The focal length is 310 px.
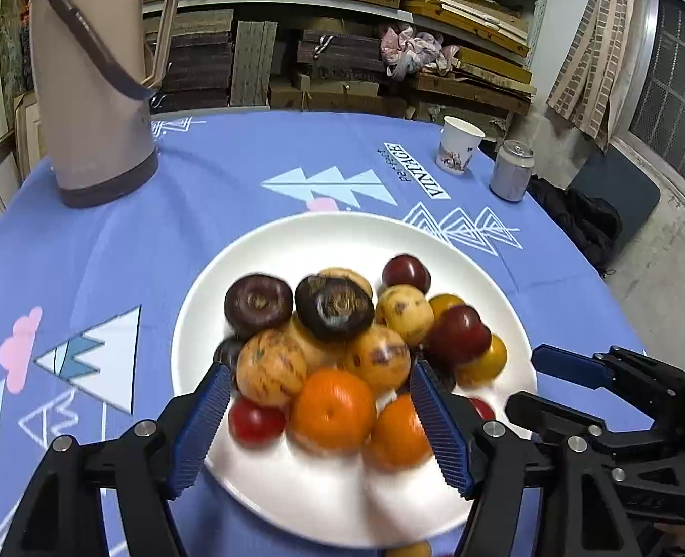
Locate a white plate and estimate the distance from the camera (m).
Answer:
[320, 240], 0.274 m

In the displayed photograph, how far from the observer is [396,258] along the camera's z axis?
0.792ft

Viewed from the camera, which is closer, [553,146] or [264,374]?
[264,374]

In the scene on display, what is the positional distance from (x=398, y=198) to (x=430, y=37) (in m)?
1.25

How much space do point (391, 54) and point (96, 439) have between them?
4.791ft

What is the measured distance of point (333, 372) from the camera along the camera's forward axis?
15.8 centimetres

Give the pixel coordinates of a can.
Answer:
(513, 170)

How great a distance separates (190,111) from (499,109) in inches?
60.20

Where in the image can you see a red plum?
(458, 335)

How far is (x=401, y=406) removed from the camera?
0.15m

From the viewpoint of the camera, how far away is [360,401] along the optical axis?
6.08 inches

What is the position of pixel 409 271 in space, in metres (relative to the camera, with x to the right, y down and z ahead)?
(0.050, -0.005, 0.232)

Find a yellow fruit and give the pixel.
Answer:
(406, 556)

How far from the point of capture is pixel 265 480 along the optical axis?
140 mm

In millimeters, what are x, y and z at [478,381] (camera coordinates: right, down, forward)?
(99, 74, 201)

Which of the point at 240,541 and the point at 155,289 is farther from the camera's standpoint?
the point at 155,289

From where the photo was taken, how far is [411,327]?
0.637 ft

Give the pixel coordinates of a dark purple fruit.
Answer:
[334, 306]

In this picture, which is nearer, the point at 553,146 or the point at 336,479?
the point at 336,479

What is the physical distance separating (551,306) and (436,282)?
164mm

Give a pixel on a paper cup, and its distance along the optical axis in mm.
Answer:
(459, 151), 455 mm

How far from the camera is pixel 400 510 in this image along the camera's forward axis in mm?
143

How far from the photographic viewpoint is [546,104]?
122.8 centimetres
